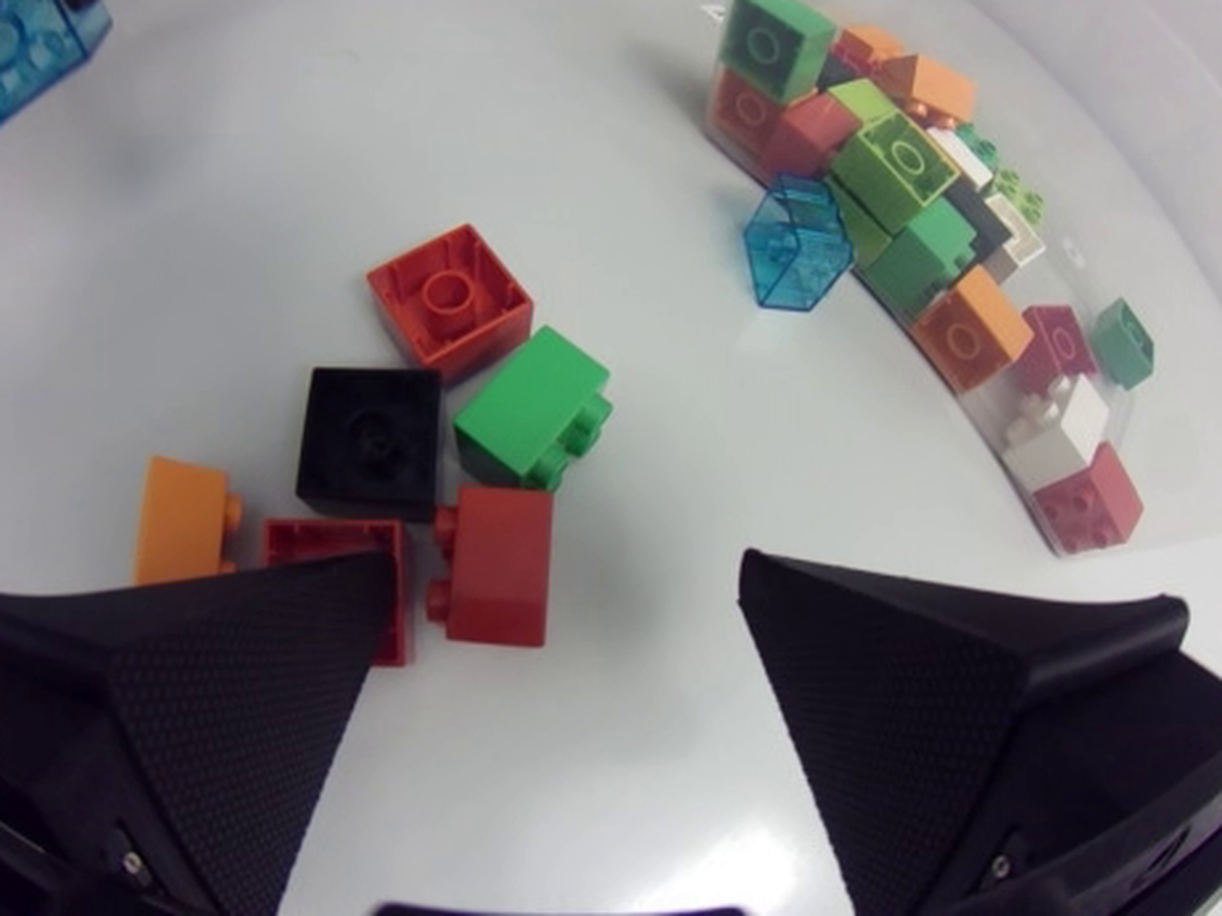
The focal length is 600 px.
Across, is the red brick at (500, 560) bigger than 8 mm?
Yes
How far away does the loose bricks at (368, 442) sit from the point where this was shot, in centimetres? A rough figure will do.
That's 13 cm.
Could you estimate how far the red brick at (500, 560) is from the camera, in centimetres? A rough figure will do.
About 11 cm.
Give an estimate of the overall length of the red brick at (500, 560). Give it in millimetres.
I make the red brick at (500, 560) about 31 mm.
